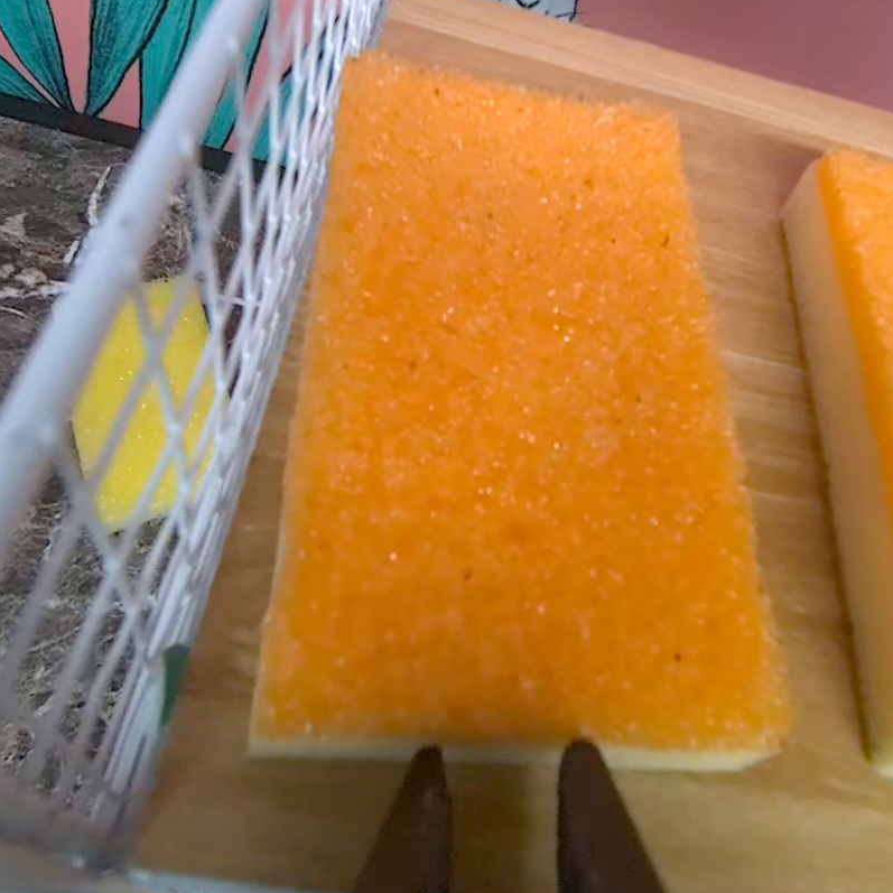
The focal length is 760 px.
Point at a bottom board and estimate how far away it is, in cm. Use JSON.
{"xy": [836, 876], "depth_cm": 10.7}
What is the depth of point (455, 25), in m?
0.19
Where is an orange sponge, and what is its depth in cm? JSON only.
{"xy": [514, 587], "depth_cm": 10.0}
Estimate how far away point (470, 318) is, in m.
0.12
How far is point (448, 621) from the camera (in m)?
0.10
